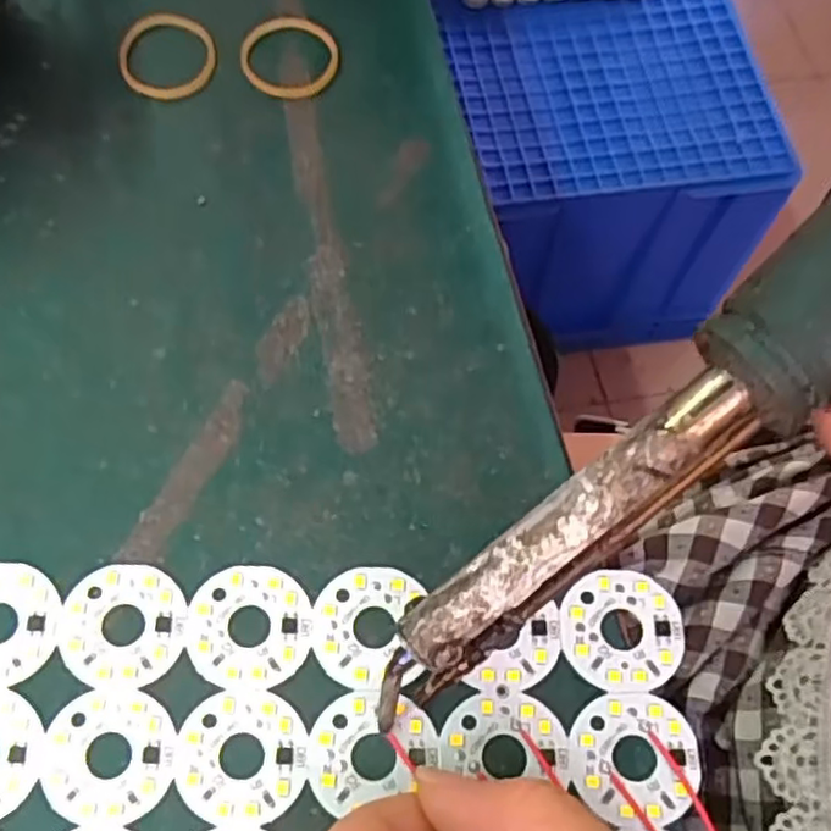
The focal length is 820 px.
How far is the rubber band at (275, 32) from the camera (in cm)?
26.3
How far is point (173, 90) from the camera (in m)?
0.261
